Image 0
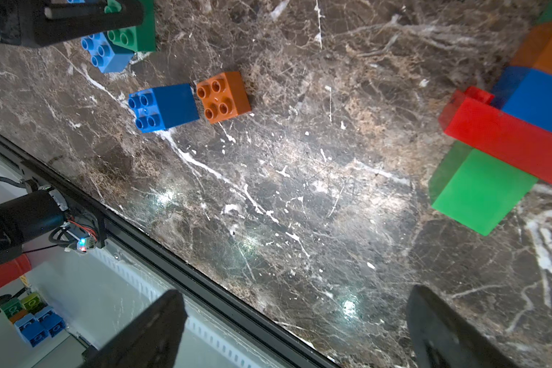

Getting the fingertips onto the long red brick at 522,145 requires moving 10.7 centimetres right, 4.2 centimetres up and 4.6 centimetres forward.
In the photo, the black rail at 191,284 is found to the left of the gripper.
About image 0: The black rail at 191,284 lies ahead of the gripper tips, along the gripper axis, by 16.9 centimetres.
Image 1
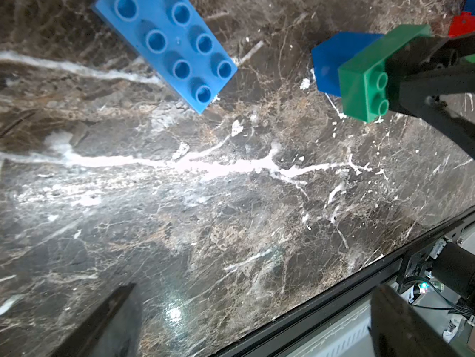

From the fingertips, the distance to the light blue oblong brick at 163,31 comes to 10.8 centimetres.
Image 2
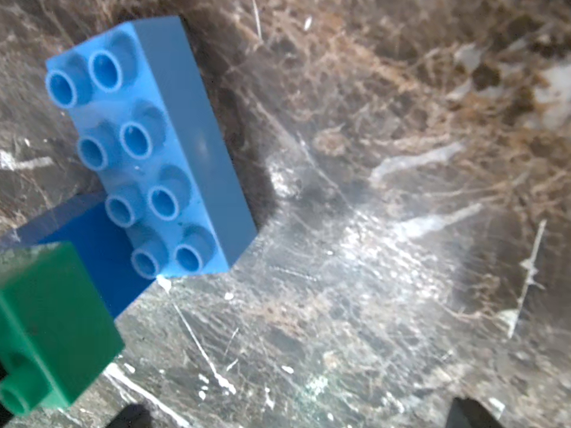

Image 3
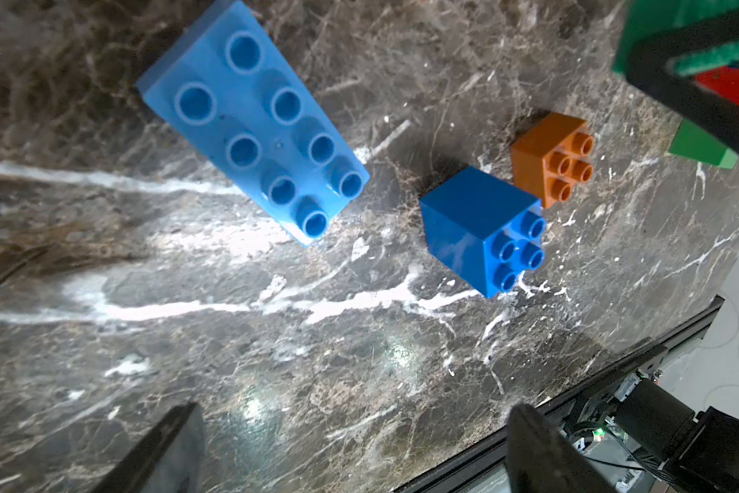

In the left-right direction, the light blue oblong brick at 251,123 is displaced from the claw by 2.7 centimetres left.
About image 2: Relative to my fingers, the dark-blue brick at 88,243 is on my left.
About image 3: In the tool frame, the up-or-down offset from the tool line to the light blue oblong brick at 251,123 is 5.9 centimetres up.
